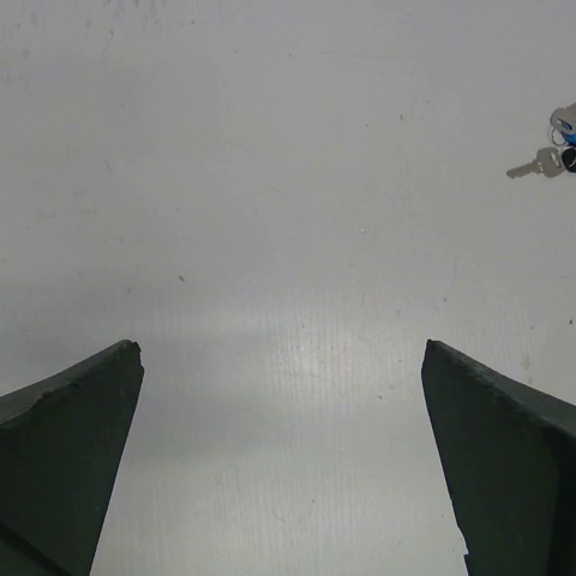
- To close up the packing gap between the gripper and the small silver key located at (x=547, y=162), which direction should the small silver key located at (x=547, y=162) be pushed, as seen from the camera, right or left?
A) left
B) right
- A)
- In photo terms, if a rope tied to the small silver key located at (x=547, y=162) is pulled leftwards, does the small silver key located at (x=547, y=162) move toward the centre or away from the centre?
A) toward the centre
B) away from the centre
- A)
